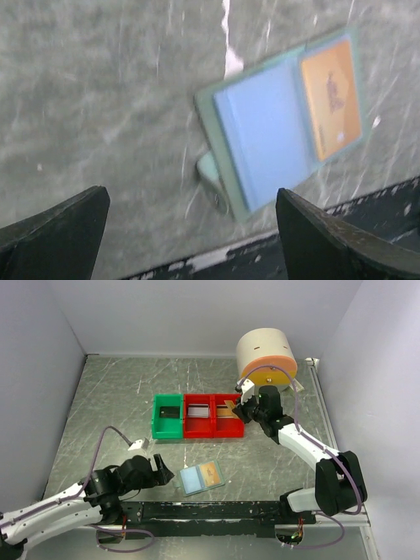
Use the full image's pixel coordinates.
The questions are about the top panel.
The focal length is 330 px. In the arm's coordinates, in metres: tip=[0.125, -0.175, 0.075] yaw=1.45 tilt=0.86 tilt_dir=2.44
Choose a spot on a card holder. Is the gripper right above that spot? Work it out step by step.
Card holder: pixel (272, 127)
Going straight down, the gripper lands at: (147, 167)
Offset right in the image ~ 0.093 m
Offset up in the image ~ 0.020 m
Image right, in the arm's axes = (cos(yaw), sin(yaw)) = (cos(1.45), sin(1.45)) = (0.121, 0.993)
Image up, in the arm's axes = (-sin(yaw), cos(yaw)) = (-0.993, 0.121)
Move = offset right * image right + offset up * image up = 0.093 * (0.121, 0.993) + 0.020 * (-0.993, 0.121) = (-0.009, 0.095) m
New position = tip + move = (0.125, -0.175) + (-0.009, 0.095) = (0.116, -0.080) m
Distance to move = sqrt((-0.009)**2 + 0.095**2) = 0.095 m
Lined up (within 0.02 m)? 0.095 >= 0.02, so no
